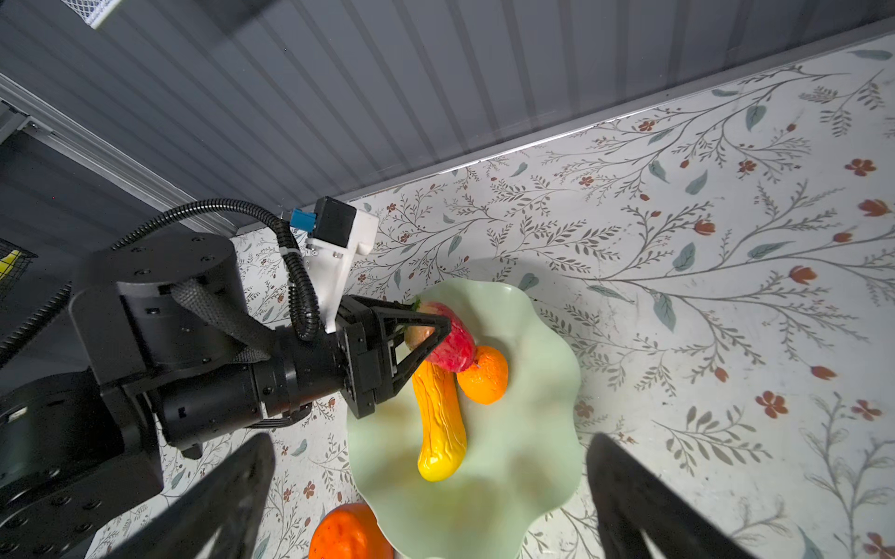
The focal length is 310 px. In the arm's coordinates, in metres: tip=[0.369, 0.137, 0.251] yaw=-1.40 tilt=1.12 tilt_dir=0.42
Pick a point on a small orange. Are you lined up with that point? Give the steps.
Small orange: pixel (483, 381)
Where the gripper would land if it went straight down: (543, 477)
Offset right in the image ≈ -0.042 m
Offset up in the image ≈ 0.075 m
Image right, in the arm's axes = (cos(yaw), sin(yaw)) = (cos(-1.40), sin(-1.40)) = (0.170, -0.985)
Image up, in the arm's axes = (-sin(yaw), cos(yaw)) = (0.985, 0.170)
Move = offset right × image right + offset up × image up = -0.042 × (0.170, -0.985) + 0.075 × (0.985, 0.170) = (0.067, 0.054) m
New position = tip + move = (0.369, 0.137) + (0.067, 0.054) = (0.436, 0.191) m
Distance to move = √(0.067² + 0.054²) = 0.086 m
Lined up (within 0.02 m)? 0.086 ≥ 0.02, so no
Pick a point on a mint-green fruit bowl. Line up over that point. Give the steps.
Mint-green fruit bowl: pixel (464, 517)
Where the gripper would land if it went straight down: (543, 477)
Offset right in the image ≈ -0.069 m
Offset up in the image ≈ -0.024 m
Image right, in the arm's axes = (cos(yaw), sin(yaw)) = (cos(-1.40), sin(-1.40)) = (0.170, -0.985)
Image up, in the arm's axes = (-sin(yaw), cos(yaw)) = (0.985, 0.170)
Move = offset right × image right + offset up × image up = -0.069 × (0.170, -0.985) + (-0.024) × (0.985, 0.170) = (-0.035, 0.064) m
New position = tip + move = (0.369, 0.137) + (-0.035, 0.064) = (0.334, 0.201) m
Distance to move = √((-0.035)² + 0.064²) = 0.073 m
Lined up before the move (within 0.02 m)? 0.073 ≥ 0.02, so no
